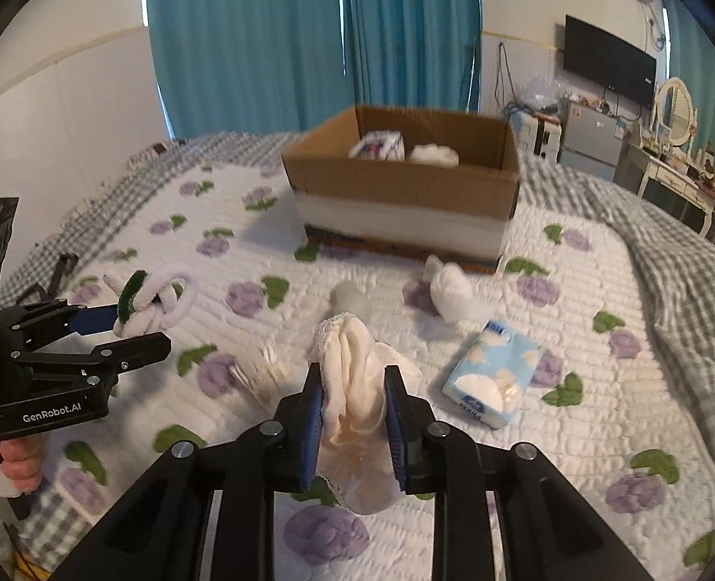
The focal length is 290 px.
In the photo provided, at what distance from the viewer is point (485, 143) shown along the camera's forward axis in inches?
12.83

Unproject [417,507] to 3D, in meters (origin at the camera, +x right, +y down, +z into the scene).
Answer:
(0.037, 0.130, 0.138)

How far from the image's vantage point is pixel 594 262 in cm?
26.8

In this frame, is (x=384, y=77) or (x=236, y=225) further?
(x=384, y=77)

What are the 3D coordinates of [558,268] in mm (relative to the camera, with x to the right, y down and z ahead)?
(222, -26, 268)

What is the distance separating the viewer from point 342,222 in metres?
0.289

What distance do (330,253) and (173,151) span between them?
0.780 m

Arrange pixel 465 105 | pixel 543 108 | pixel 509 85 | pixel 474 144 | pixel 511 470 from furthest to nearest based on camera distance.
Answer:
1. pixel 465 105
2. pixel 509 85
3. pixel 543 108
4. pixel 474 144
5. pixel 511 470

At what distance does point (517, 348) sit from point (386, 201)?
0.535 feet

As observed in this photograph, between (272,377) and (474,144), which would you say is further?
(474,144)

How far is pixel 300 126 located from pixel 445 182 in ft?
5.030

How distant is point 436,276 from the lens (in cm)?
23.6

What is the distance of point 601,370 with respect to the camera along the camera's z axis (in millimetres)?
188

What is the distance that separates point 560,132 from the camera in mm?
1148

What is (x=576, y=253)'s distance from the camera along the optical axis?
0.280 metres

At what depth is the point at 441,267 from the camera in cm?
25.3

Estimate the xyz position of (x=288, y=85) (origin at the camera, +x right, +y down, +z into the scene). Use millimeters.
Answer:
(-353, -1078, 1236)

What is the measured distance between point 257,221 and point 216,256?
0.079 m

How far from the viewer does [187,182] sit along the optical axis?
0.461 metres

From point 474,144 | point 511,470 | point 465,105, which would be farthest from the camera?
point 465,105

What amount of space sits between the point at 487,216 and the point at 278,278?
214 mm

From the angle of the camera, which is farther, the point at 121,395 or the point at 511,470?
the point at 121,395

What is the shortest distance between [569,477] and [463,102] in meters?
2.181
